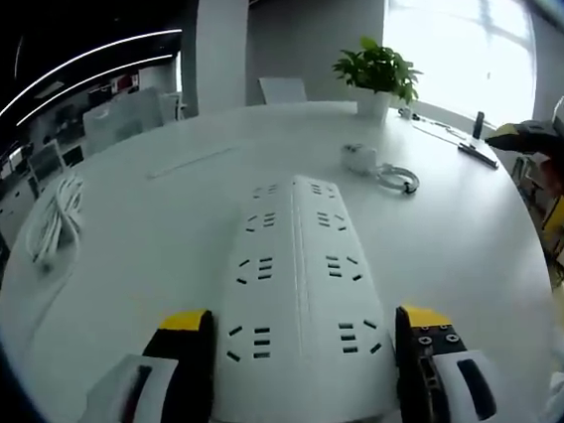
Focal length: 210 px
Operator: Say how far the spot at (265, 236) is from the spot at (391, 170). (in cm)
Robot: 24.6
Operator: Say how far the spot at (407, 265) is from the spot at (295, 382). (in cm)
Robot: 13.2
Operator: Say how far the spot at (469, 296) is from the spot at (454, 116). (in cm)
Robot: 211.7
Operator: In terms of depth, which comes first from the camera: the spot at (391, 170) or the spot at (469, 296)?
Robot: spot at (469, 296)
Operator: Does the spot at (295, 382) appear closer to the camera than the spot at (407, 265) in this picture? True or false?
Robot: true
